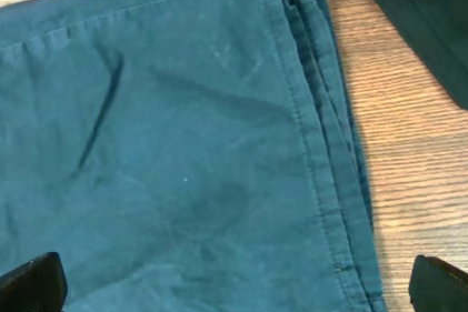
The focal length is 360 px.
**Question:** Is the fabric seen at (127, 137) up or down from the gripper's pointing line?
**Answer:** The gripper should go down.

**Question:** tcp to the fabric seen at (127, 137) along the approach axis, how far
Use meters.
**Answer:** 0.140 m.

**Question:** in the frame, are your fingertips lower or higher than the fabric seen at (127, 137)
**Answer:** In the frame, the fingertips appear lower than the fabric seen at (127, 137).

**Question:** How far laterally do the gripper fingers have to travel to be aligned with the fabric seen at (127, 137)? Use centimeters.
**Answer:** It's 7.7 cm to the left.

